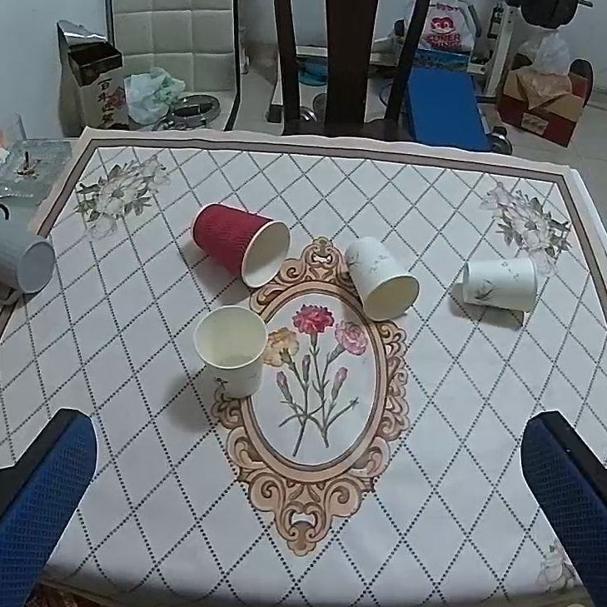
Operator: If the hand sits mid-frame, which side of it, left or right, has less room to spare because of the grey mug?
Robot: left
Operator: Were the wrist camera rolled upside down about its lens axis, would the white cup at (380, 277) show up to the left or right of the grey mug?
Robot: left
